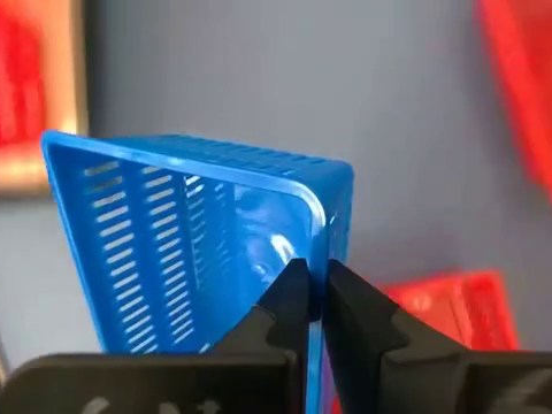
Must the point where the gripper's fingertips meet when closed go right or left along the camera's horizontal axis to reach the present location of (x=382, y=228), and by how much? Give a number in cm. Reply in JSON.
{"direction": "right", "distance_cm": 8.0}

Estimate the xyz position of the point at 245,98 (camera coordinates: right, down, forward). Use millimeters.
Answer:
(-27, -98, 337)

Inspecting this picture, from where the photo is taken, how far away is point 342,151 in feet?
1.06

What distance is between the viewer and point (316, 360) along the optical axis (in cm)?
10.3

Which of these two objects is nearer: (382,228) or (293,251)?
(293,251)

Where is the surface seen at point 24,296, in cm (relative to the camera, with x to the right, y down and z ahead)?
(-26.7, 9.5, 39.5)

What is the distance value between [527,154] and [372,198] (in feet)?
0.42

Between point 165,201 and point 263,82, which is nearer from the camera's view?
point 165,201

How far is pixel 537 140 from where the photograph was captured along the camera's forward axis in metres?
0.29

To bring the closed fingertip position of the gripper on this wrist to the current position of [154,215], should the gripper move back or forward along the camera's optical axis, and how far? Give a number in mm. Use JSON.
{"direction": "forward", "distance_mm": 61}

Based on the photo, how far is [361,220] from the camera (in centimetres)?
32.3

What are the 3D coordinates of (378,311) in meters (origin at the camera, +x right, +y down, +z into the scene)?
(0.020, 0.020, 0.071)

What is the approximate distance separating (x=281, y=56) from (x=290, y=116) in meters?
0.05

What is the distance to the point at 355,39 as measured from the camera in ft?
1.04

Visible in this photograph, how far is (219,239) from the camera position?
0.636ft

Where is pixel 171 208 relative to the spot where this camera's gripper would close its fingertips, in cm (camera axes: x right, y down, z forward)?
(-6.1, -1.9, 6.7)

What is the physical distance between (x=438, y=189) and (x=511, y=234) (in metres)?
0.07

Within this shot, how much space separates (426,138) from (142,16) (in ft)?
0.93

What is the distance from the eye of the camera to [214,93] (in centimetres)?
34.3

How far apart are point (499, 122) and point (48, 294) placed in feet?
1.50

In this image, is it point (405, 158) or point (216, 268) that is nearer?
point (216, 268)

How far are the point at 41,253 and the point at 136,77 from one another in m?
0.21

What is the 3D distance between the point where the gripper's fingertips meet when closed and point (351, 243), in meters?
0.22

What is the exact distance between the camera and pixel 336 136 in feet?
1.06

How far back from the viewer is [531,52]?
288 mm
